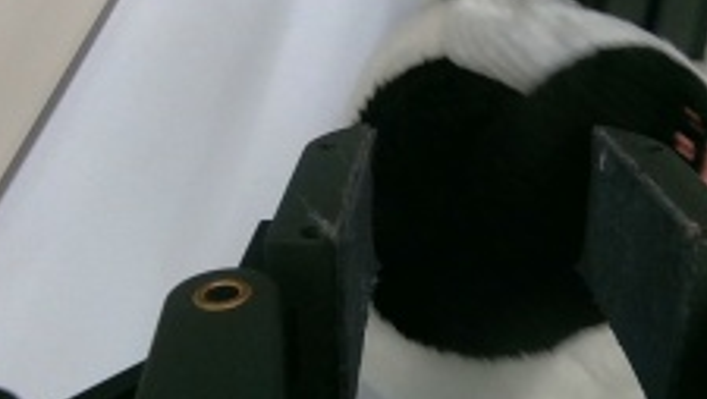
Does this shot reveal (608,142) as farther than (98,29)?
No

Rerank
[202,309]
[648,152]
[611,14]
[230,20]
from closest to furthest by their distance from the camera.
1. [202,309]
2. [648,152]
3. [611,14]
4. [230,20]

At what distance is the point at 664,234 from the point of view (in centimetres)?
7.6

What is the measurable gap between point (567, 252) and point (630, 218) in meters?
0.058

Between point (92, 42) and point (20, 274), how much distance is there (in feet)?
0.362

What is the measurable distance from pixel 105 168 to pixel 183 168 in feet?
0.108

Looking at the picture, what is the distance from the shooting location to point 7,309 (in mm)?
276

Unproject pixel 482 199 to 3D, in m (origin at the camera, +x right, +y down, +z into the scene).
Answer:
(0.028, 0.000, 0.147)

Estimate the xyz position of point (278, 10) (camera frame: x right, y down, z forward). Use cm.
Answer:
(-3.5, -8.9, 32.1)

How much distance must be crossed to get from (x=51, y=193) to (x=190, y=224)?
0.199 feet

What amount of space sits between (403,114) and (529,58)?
32 millimetres

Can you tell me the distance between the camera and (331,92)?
0.301 metres

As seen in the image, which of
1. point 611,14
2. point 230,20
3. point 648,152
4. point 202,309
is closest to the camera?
point 202,309

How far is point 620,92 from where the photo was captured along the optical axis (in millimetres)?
134

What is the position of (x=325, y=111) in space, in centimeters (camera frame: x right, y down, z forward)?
(-1.2, -3.9, 29.8)

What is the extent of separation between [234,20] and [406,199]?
19.7cm

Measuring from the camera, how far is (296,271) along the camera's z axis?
0.076 meters

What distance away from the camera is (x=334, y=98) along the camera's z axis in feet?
0.985

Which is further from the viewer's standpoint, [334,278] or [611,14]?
[611,14]

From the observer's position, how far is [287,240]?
0.075 m

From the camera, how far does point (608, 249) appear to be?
0.095 meters

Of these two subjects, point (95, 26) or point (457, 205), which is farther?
point (95, 26)

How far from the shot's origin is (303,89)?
0.304 metres
